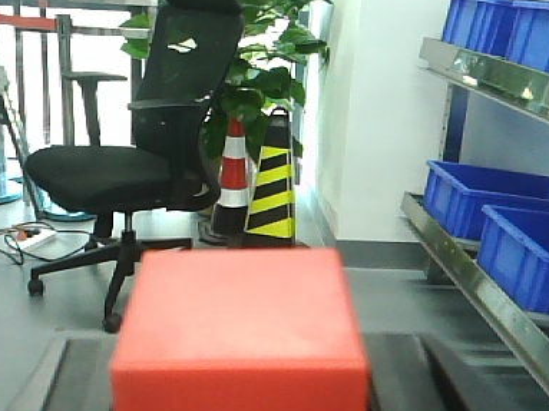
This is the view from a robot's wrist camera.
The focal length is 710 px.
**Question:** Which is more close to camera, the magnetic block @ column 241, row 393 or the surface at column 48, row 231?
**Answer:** Weighing the magnetic block @ column 241, row 393 against the surface at column 48, row 231 for camera distance, the nearer is the magnetic block @ column 241, row 393.

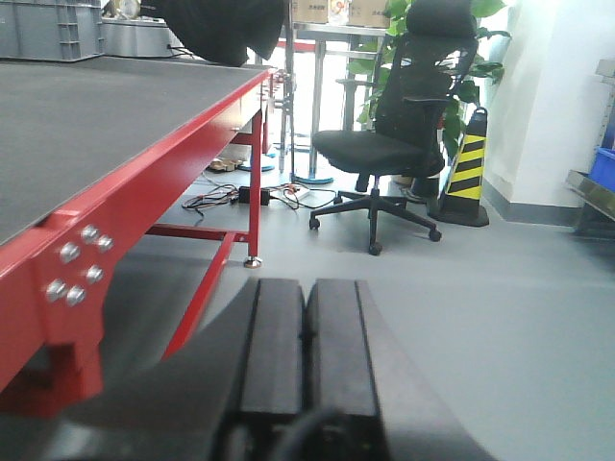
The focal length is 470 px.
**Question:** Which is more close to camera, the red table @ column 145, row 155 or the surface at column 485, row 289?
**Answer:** Weighing the red table @ column 145, row 155 against the surface at column 485, row 289 for camera distance, the nearer is the red table @ column 145, row 155.

